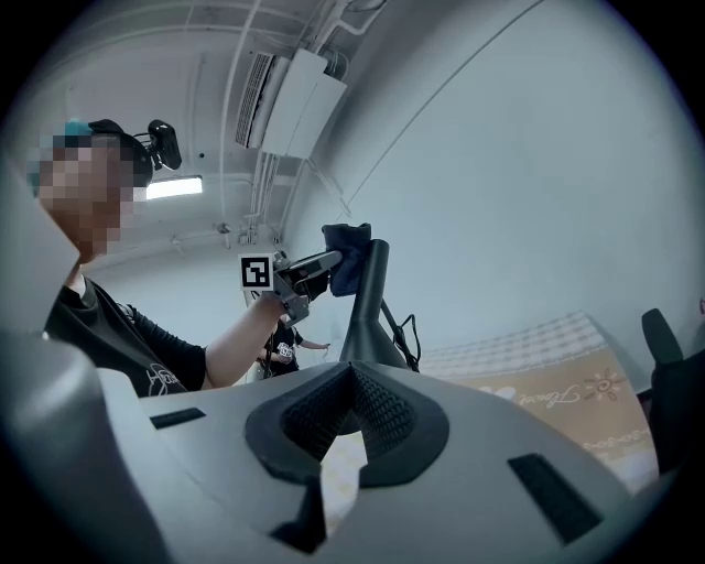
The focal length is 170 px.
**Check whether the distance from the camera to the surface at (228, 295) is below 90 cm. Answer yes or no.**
No.

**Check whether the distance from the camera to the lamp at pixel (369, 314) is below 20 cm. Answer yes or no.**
No.

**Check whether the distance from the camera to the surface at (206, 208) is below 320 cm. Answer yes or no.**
Yes.

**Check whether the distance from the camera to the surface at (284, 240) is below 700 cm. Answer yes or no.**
Yes.

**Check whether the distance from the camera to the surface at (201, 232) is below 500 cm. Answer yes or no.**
Yes.

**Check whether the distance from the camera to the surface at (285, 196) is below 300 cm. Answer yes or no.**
Yes.

